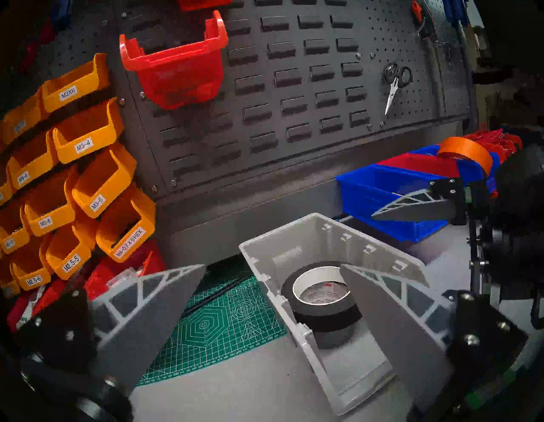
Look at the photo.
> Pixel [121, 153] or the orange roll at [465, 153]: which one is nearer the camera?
pixel [121, 153]
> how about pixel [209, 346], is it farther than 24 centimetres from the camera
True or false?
True.
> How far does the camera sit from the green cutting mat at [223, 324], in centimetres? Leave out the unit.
34.0
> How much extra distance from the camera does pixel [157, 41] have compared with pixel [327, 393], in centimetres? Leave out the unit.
13.5
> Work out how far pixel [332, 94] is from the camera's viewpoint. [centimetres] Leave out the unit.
38.7
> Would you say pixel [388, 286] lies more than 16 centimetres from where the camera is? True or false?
False.
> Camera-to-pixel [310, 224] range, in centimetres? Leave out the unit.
35.8
